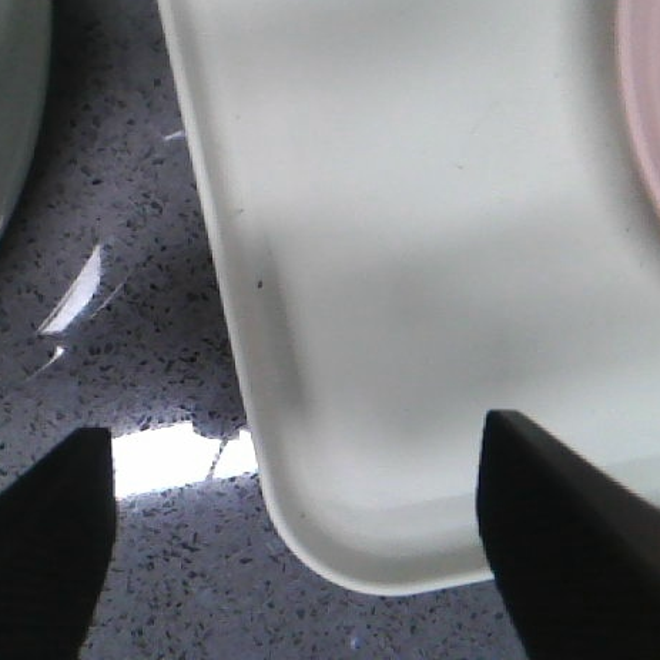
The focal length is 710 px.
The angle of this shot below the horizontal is 85°.
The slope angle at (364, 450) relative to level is 9°.
